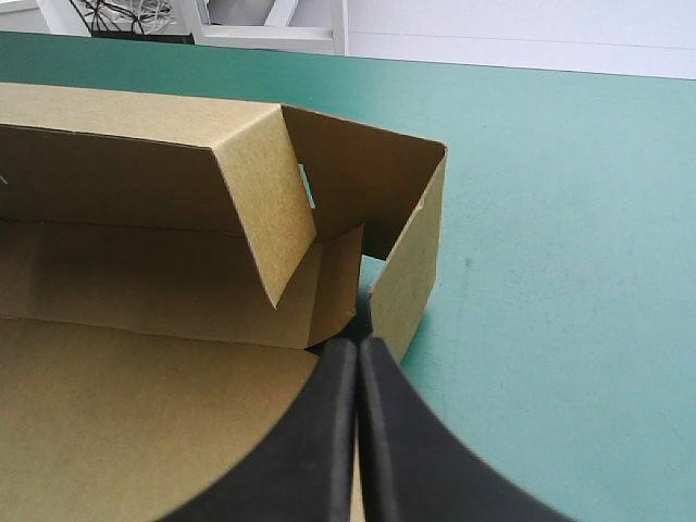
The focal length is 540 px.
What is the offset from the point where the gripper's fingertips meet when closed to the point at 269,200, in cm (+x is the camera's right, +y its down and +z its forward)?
(-5.4, -5.6, 24.1)

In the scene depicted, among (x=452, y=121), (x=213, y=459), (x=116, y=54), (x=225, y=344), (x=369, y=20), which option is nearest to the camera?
(x=213, y=459)

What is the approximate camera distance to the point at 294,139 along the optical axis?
1.246 feet

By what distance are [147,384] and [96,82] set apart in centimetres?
47.2

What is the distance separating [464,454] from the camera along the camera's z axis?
7.5 centimetres

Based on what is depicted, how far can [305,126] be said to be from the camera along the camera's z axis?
36.7cm

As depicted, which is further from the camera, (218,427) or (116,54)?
(116,54)

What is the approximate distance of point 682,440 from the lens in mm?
384

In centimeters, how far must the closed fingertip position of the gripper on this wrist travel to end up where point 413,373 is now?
31.5

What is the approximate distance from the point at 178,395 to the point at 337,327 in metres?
0.131

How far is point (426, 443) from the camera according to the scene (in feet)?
0.256

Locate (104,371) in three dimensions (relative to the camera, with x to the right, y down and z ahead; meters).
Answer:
(-0.190, 0.107, 0.425)

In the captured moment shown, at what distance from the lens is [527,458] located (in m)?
0.378

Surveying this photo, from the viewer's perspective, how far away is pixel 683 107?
2.151ft

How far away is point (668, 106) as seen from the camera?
65.8 centimetres

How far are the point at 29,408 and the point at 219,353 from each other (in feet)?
0.464

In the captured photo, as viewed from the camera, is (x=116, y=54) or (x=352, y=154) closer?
(x=352, y=154)

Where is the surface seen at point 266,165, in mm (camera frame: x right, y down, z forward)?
(-53, -46, 353)

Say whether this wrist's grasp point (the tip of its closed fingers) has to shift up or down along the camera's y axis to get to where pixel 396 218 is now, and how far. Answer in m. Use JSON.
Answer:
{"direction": "up", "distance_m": 0.046}

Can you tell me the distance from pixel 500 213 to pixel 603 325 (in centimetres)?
14.5

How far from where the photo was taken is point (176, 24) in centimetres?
132.3

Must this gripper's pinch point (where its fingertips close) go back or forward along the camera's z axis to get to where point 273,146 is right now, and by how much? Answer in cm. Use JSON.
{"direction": "forward", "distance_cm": 23.5}

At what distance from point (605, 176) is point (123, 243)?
0.484 m

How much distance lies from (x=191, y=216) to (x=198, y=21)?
1.024 metres

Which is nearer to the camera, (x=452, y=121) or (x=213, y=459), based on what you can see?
(x=213, y=459)

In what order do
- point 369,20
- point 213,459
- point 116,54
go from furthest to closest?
point 369,20 → point 116,54 → point 213,459

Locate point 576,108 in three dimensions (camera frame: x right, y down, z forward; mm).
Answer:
(280, -155, 659)
